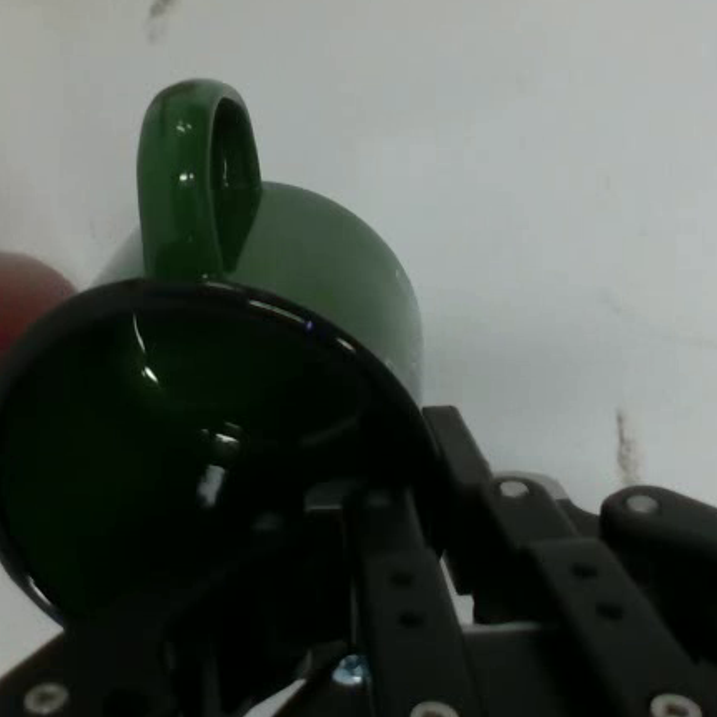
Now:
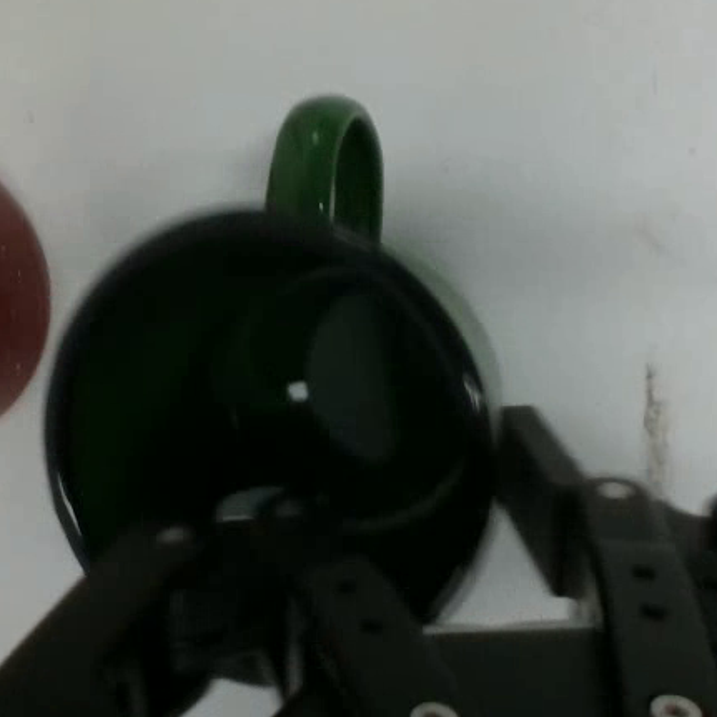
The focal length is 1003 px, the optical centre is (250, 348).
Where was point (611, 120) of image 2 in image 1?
[572, 211]
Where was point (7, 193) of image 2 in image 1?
[70, 287]
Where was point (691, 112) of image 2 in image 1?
[637, 202]
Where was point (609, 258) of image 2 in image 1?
[579, 323]
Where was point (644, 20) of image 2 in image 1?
[594, 131]
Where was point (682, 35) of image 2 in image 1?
[626, 142]
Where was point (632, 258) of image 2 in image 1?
[598, 322]
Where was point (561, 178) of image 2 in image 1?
[535, 259]
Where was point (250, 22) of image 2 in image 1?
[273, 141]
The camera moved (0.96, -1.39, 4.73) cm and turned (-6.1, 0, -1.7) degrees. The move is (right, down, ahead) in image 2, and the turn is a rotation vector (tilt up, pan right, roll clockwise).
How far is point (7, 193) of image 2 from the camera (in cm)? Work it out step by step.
Same point in image 1: (70, 287)
Lens distortion: small
With the camera's turn undone = (70, 287) rotated by (6.1, 0, 1.7) degrees = (71, 173)
Shift in x = 71 - 7 = 64 px
Pixels from centre = 71 - 250 = -179 px
Depth = (focal length * move right - pixels from centre * move ahead) / shift = (1003 * 0.96 - (-179) * 4.73) / 64 = (962.88 - (-846.67)) / 64 = 1809.55 / 64 = 28.3 cm
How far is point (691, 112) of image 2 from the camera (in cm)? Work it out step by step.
Same point in image 1: (637, 202)
Lens distortion: small
With the camera's turn undone = (637, 202) rotated by (6.1, 0, 1.7) degrees = (651, 103)
Shift in x = 651 - 691 = -40 px
Pixels from centre = 651 - 250 = 401 px
Depth = (focal length * move right - pixels from centre * move ahead) / shift = (1003 * 0.96 - 401 * 4.73) / (-40) = (962.88 - 1896.73) / (-40) = -933.85 / (-40) = 23.3 cm
